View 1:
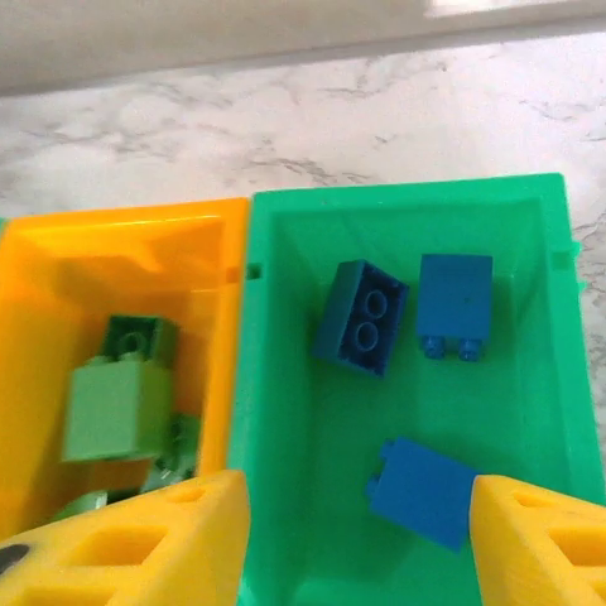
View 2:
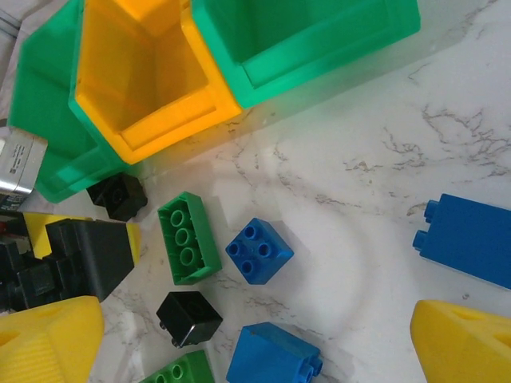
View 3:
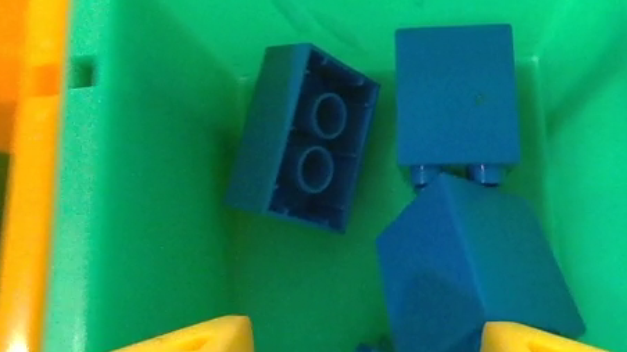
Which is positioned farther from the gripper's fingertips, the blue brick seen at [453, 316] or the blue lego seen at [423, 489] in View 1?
blue brick
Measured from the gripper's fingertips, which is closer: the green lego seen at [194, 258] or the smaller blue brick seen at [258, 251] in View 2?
smaller blue brick
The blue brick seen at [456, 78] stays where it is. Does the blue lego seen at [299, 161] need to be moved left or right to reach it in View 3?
right
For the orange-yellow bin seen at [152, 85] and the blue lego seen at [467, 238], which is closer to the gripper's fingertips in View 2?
blue lego
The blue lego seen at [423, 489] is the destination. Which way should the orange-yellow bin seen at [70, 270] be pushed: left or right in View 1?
right
